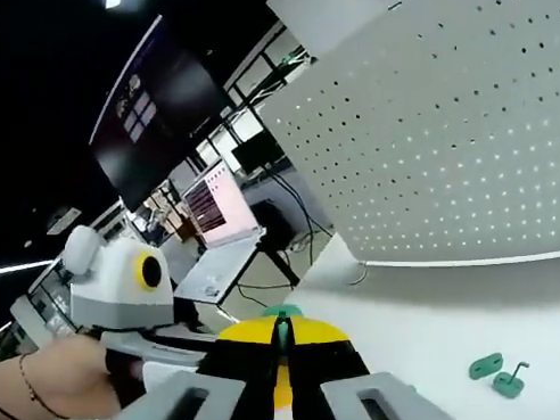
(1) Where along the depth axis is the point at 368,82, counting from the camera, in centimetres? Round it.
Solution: Maybe 24 cm.
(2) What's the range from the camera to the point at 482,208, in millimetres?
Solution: I'd estimate 235 mm.
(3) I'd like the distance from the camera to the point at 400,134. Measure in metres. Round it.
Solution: 0.26 m or so.
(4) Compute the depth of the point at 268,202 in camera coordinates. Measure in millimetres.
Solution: It's 2753 mm away.
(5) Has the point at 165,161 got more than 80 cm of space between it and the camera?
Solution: no
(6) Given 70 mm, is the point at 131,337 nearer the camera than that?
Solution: no
